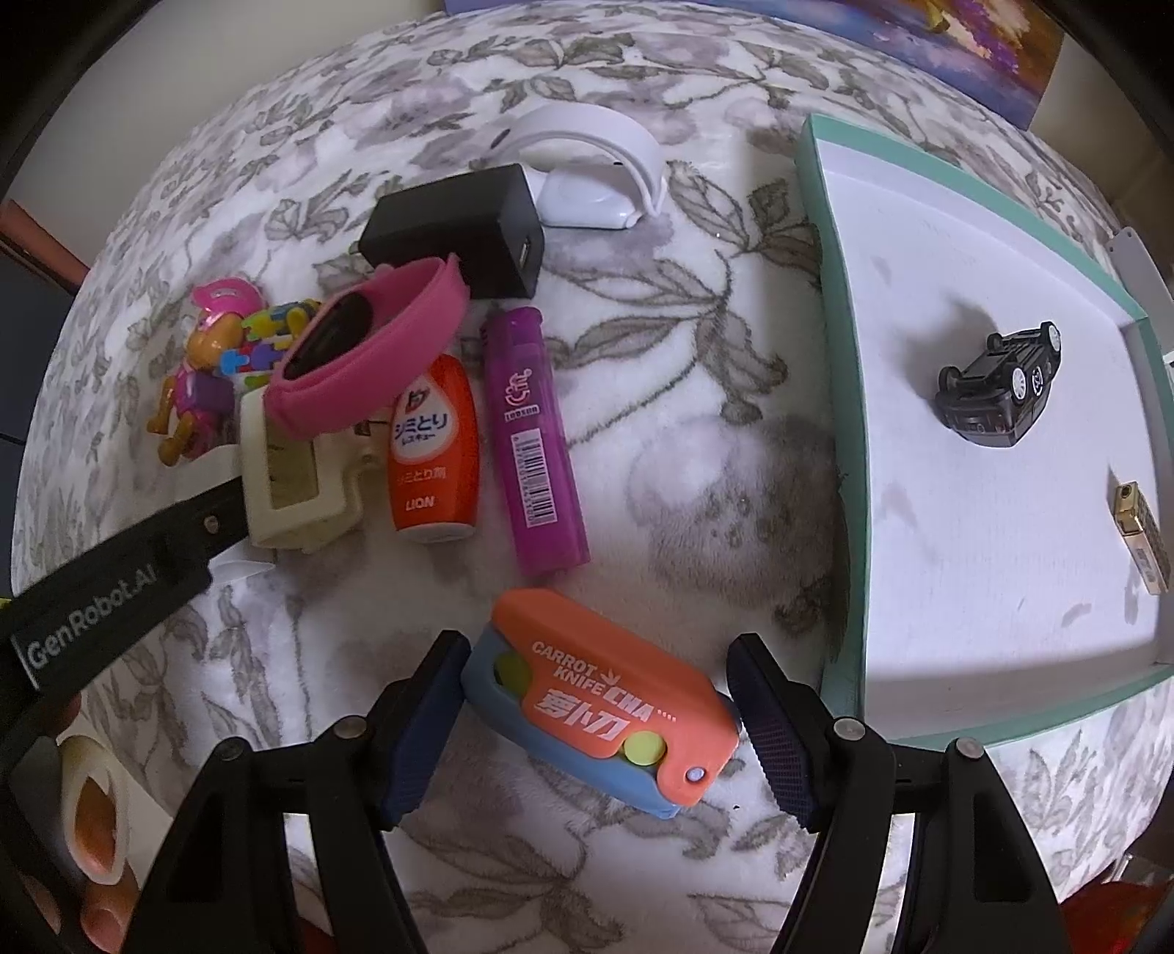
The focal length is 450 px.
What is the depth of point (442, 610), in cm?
12.7
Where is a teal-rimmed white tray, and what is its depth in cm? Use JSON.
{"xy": [843, 410], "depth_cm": 11.4}
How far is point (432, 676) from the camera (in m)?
0.092
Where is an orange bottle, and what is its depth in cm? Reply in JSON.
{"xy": [434, 448], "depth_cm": 11.4}
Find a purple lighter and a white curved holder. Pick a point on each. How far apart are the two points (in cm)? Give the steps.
Purple lighter: at (531, 439), depth ≈ 12.1 cm
White curved holder: at (594, 166), depth ≈ 13.3 cm
Offset in the image plane ≈ 11.3 cm
Depth offset = 13.3 − 12.1 = 1.2 cm
Straight-line distance = √(offset in the image plane² + depth offset²) = √(11.3² + 1.2²) = 11.4 cm
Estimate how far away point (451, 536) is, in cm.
12.4
